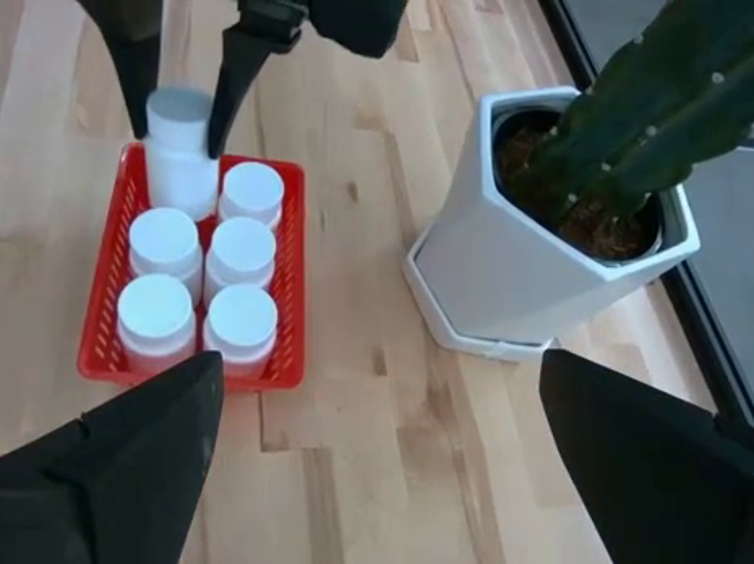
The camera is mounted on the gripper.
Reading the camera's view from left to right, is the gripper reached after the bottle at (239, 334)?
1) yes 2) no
1) yes
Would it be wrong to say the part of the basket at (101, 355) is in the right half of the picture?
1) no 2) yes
2) yes
